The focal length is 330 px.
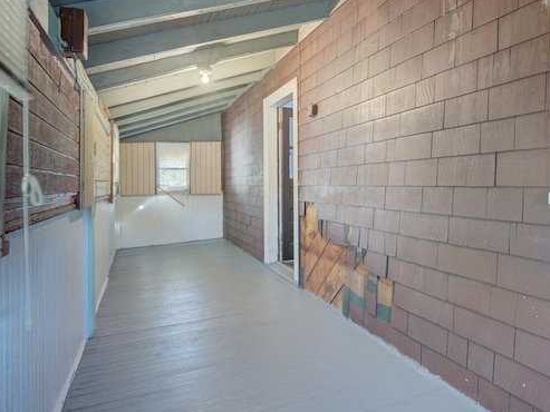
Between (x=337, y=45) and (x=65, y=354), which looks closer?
(x=65, y=354)

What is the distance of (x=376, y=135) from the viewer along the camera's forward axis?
2.57m

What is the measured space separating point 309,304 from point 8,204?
111 inches

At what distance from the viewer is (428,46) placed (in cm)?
208

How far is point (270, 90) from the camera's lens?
4543 mm

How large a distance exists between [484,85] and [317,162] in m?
1.81

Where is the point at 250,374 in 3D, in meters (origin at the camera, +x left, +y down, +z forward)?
(0.16, 1.06, 2.14)

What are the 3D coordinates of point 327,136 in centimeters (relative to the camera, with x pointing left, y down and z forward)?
(-51, -69, 323)

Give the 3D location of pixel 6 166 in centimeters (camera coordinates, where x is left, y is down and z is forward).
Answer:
(88, -13, 100)

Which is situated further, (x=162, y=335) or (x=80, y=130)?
(x=162, y=335)

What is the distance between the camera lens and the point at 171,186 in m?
6.55

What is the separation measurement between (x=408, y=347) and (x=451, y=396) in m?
0.39

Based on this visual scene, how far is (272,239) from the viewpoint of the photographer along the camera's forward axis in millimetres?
4901

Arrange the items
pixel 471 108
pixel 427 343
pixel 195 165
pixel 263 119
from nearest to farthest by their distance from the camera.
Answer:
pixel 471 108
pixel 427 343
pixel 263 119
pixel 195 165

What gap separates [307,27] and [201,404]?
3.56 m

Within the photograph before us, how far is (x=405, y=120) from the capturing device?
2284 millimetres

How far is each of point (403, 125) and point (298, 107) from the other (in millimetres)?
1740

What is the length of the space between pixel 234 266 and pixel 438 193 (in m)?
3.31

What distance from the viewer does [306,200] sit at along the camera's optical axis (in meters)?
3.72

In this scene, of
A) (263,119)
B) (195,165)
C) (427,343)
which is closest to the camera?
(427,343)

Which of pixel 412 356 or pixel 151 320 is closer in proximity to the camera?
pixel 412 356

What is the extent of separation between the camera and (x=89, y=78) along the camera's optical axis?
2.94 metres

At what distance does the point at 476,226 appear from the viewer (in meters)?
1.89
